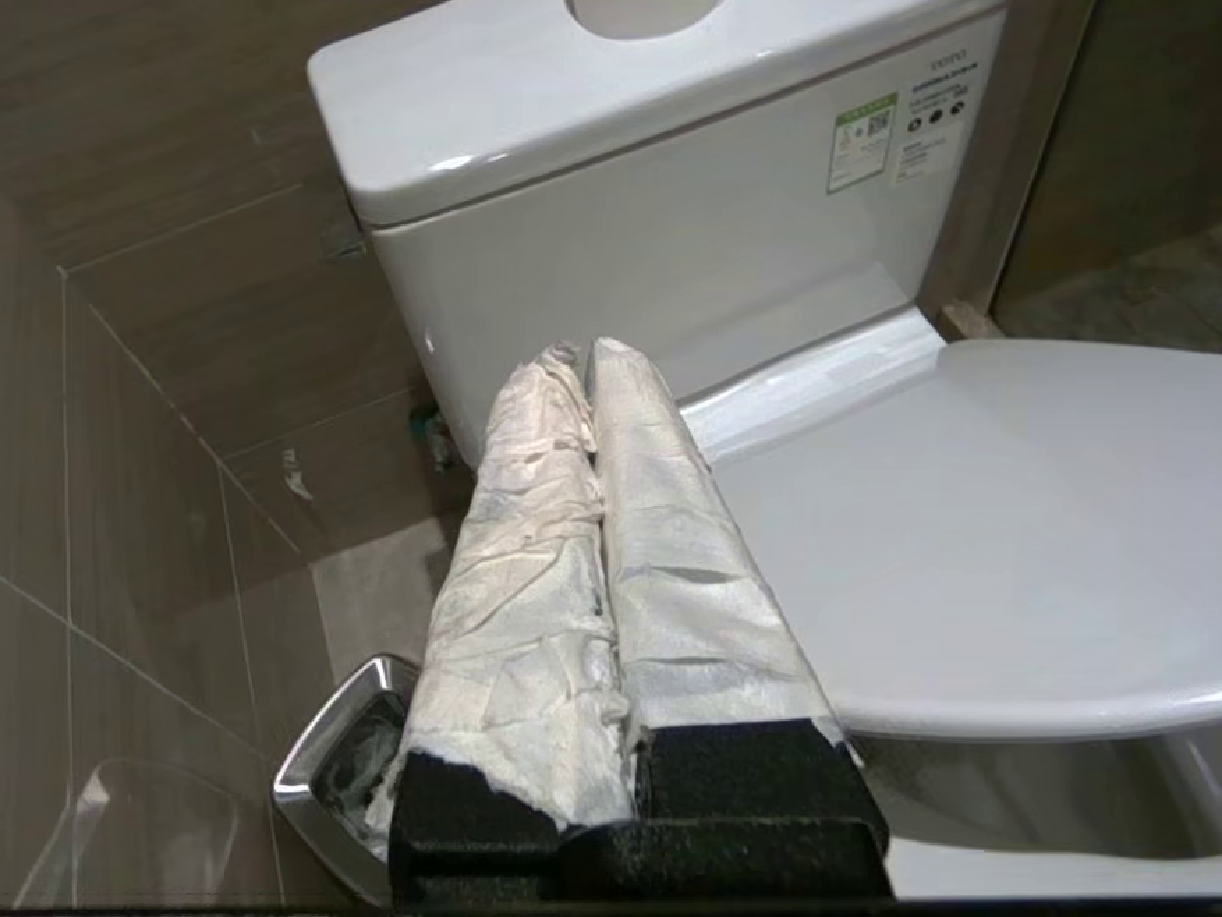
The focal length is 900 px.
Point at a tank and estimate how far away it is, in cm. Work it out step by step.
Pixel: (676, 190)
Endpoints: (383, 267), (997, 44)
Size in pixels = √((997 − 383)² + (267 − 44)²) = 653 px
Physical size ≈ 40.5 cm
Distance = focal length × physical size ÷ size in pixels = 900 × 40.5 ÷ 653 = 55.8 cm
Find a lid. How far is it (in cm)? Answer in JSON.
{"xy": [477, 96], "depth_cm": 53.0}
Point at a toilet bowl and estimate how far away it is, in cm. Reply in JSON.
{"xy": [633, 155], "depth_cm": 52.6}
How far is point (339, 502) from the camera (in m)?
1.16
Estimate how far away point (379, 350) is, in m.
0.97
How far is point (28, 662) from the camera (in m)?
0.52
